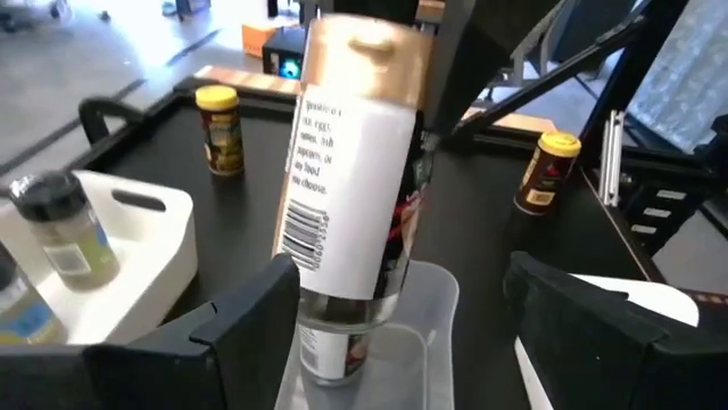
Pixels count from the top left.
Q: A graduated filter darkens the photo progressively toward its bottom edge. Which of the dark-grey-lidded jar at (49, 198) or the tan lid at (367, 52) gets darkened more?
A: The dark-grey-lidded jar.
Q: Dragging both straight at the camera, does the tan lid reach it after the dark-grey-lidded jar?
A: No.
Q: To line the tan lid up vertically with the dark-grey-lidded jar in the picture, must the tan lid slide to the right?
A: No.
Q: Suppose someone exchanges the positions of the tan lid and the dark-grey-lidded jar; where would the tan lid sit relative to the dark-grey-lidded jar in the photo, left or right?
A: Left.
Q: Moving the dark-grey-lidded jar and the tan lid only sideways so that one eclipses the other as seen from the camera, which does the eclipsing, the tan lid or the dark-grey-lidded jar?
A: The tan lid.
